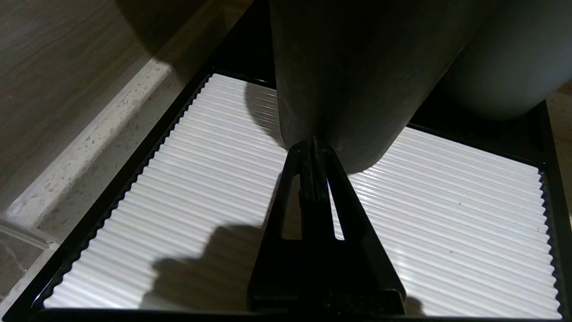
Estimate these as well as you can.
Operator: Going by depth from the camera, is the box located at (134, 215) the nearer one relative to pixel (265, 142)? (Y/N)
Robot: Y
Operator: Estimate how far from the lens pixel (414, 164) is. Answer in centimetres. Number only.
Robot: 15.8
Operator: What is the distance between the camera and the dark cup located at (357, 80) in centimetres? Number only.
Robot: 9.3
Operator: Pixel (243, 96) is how far from the camera in centimetres? Number only.
Robot: 17.8
